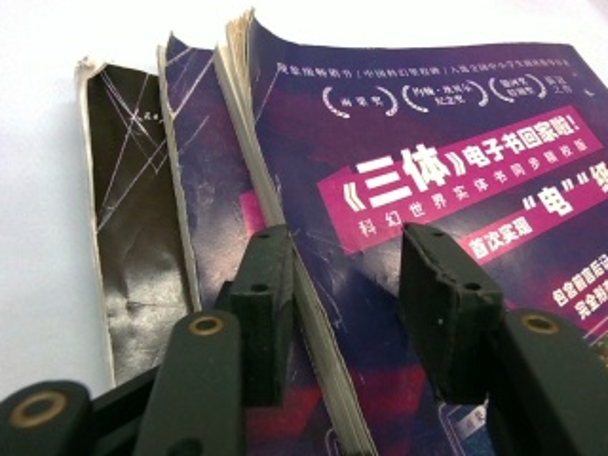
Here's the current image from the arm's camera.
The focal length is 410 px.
camera range to point [341, 375] ... 0.086m.
point [175, 23] z distance from camera ... 0.175m.
distance camera to point [310, 337] ... 0.090m.
spatial distance point [310, 337] to point [65, 242] ... 0.079m.
